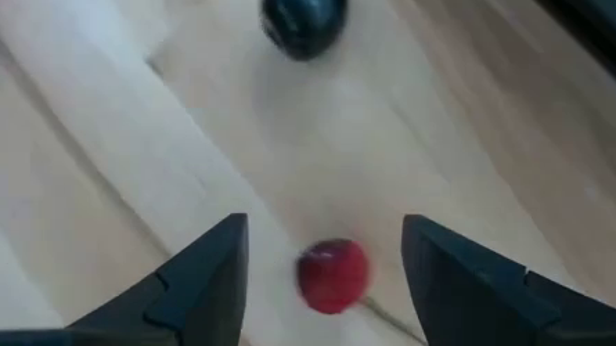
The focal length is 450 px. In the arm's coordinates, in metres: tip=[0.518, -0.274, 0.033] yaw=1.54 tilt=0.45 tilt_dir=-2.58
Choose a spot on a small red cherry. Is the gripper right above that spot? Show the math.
Small red cherry: pixel (332, 276)
Spot straight below the gripper: (353, 220)
Gap right in the image ≈ -0.005 m
Gap up in the image ≈ -0.014 m
Image right, in the arm's axes = (cos(yaw), sin(yaw)) = (cos(1.54), sin(1.54)) = (0.031, 1.000)
Image up, in the arm's axes = (-sin(yaw), cos(yaw)) = (-1.000, 0.031)
Move = gap right · image right + gap up · image up = -0.005 · (0.031, 1.000) + (-0.014) · (-1.000, 0.031) = (0.014, -0.005) m
Goal = tip + move = (0.518, -0.274) + (0.014, -0.005) = (0.532, -0.279) m
Distance to move = √(0.014² + (-0.005)²) = 0.015 m
Lined up (within 0.02 m)? 0.015 < 0.02, so yes
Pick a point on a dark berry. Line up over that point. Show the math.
Dark berry: pixel (303, 11)
Spot straight below the gripper: (353, 220)
Gap right in the image ≈ -0.010 m
Gap up in the image ≈ 0.058 m
Image right, in the arm's axes = (cos(yaw), sin(yaw)) = (cos(1.54), sin(1.54)) = (0.031, 1.000)
Image up, in the arm's axes = (-sin(yaw), cos(yaw)) = (-1.000, 0.031)
Move = gap right · image right + gap up · image up = -0.010 · (0.031, 1.000) + 0.058 · (-1.000, 0.031) = (-0.058, -0.008) m
Goal = tip + move = (0.518, -0.274) + (-0.058, -0.008) = (0.460, -0.282) m
Distance to move = √((-0.058)² + (-0.008)²) = 0.059 m
Lined up before moving (within 0.02 m)? 0.059 ≥ 0.02, so no
